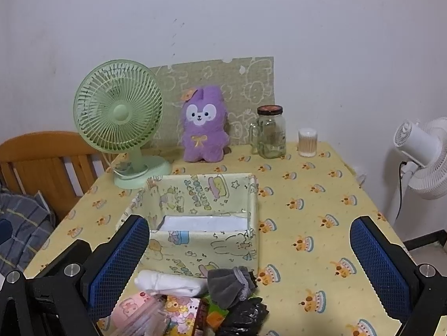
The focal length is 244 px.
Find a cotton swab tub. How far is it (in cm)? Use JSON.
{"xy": [308, 142], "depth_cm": 68.0}
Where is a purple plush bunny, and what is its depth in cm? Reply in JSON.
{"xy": [206, 124], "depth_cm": 67.3}
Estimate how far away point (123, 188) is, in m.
0.578
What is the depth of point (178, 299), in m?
0.246
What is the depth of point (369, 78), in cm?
72.9
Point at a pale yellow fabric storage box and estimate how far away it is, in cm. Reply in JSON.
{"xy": [195, 242], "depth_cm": 28.9}
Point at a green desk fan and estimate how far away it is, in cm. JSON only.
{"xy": [120, 122], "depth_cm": 47.1}
